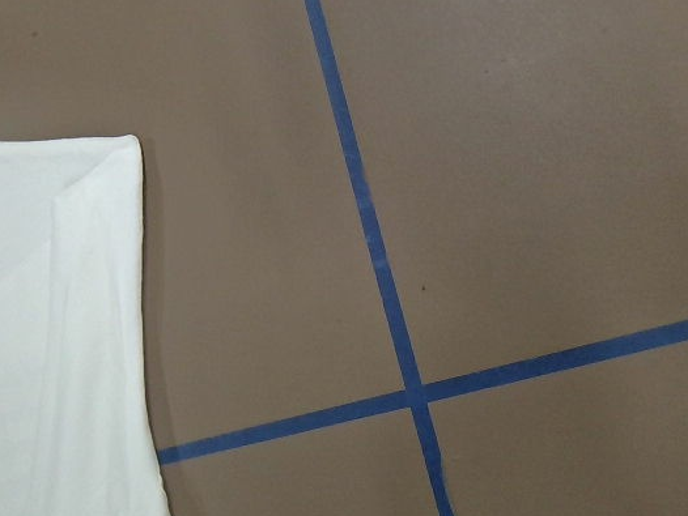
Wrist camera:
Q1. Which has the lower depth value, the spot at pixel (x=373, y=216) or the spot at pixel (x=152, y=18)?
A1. Of the spot at pixel (x=373, y=216) and the spot at pixel (x=152, y=18), the one in front from the camera's view is the spot at pixel (x=373, y=216).

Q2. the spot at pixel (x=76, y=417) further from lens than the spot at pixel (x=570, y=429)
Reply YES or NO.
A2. YES

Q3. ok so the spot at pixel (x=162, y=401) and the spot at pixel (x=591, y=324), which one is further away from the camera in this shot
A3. For the spot at pixel (x=162, y=401) versus the spot at pixel (x=591, y=324), the deeper object is the spot at pixel (x=162, y=401).

